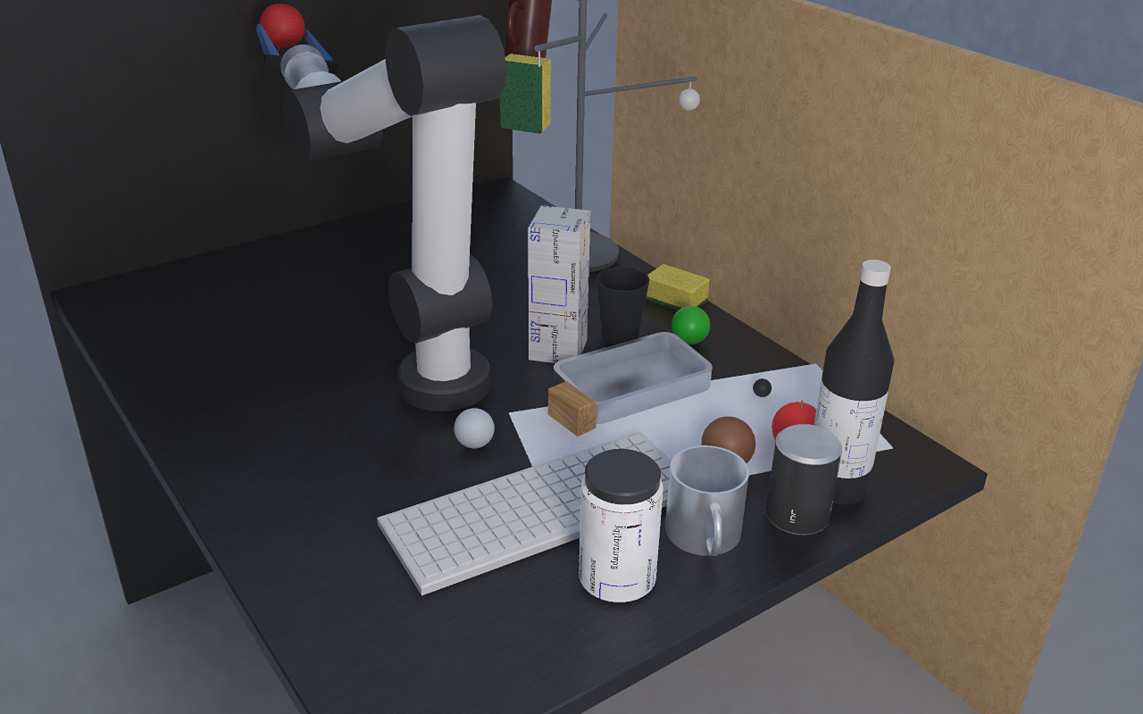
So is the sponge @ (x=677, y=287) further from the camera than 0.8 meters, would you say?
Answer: yep
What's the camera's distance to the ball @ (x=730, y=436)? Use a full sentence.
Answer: The ball @ (x=730, y=436) sits 1.32 meters from the camera.
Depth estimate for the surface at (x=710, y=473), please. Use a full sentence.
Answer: The surface at (x=710, y=473) has a depth from the camera of 1.28 meters.
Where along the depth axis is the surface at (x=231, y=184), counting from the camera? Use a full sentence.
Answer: The surface at (x=231, y=184) sits 1.82 meters from the camera.
